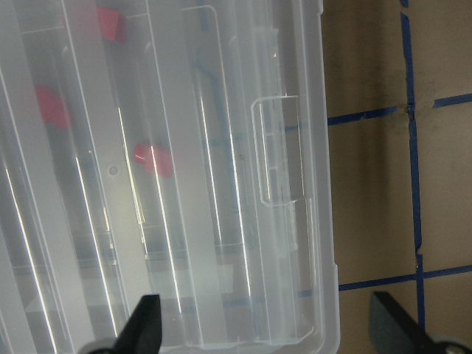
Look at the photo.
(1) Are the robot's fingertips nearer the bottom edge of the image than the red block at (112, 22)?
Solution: Yes.
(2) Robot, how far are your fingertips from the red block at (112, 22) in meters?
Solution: I'd put it at 0.239 m.
